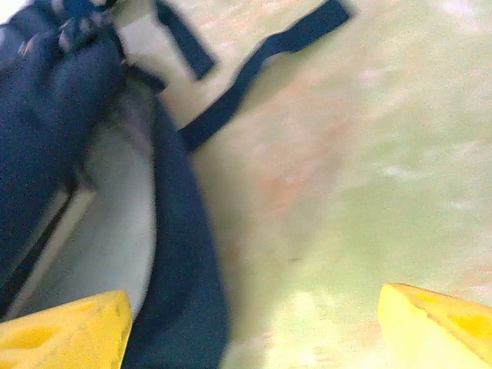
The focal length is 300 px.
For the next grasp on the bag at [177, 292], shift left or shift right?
left
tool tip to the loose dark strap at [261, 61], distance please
17.8 centimetres
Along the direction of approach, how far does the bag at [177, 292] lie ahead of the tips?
5.1 centimetres
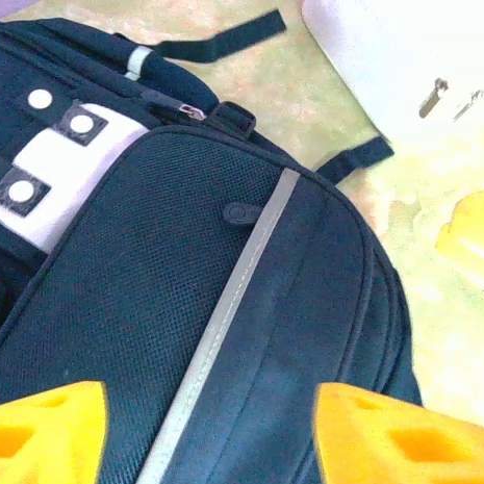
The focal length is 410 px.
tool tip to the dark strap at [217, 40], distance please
41.9 centimetres
